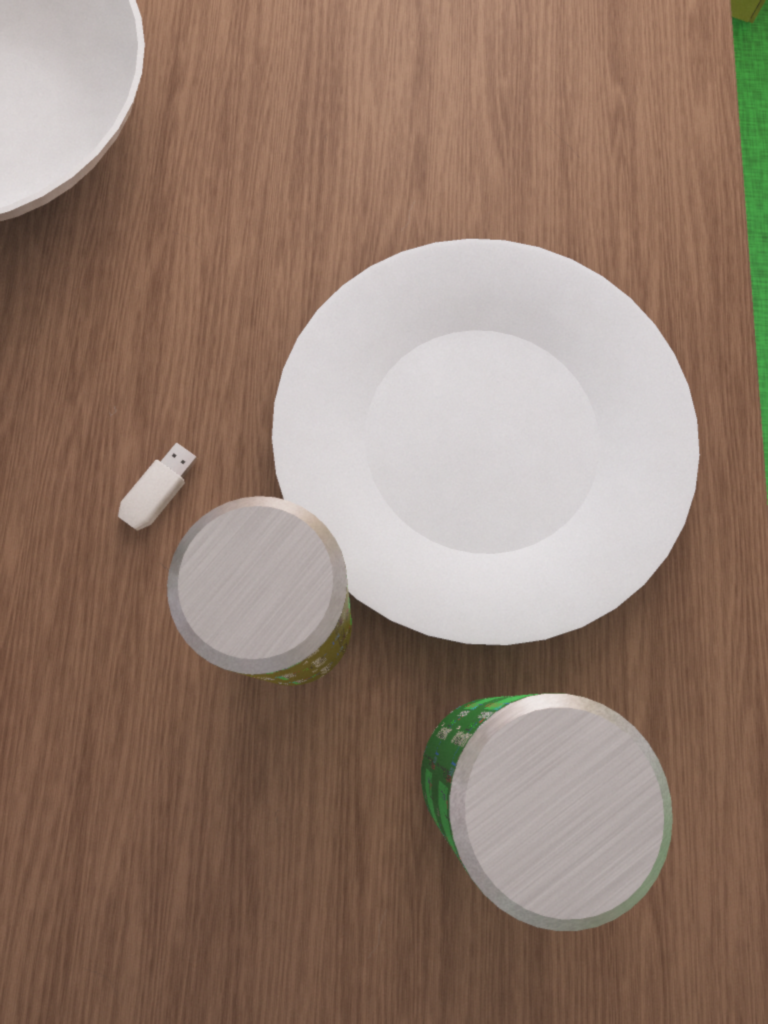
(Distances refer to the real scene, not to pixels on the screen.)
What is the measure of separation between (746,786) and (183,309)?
0.35 meters

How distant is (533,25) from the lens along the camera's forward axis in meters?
0.44

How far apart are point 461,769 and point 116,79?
38.0 centimetres

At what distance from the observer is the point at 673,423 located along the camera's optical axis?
14.71 inches

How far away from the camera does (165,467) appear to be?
36.8 cm

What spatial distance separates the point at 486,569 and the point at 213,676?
0.13 m

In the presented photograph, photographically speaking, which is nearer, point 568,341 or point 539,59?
point 568,341

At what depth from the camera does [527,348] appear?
1.288 feet

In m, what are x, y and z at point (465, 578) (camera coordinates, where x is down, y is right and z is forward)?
(0.030, 0.037, 0.359)

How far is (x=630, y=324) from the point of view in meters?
0.39

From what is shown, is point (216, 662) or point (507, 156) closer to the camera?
point (216, 662)

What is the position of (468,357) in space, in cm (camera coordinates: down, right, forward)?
(-7.6, 4.2, 39.1)

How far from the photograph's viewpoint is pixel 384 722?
0.35 m

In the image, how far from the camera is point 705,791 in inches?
13.73

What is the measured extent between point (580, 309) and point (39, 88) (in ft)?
1.01

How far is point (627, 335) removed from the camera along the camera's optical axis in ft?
1.26
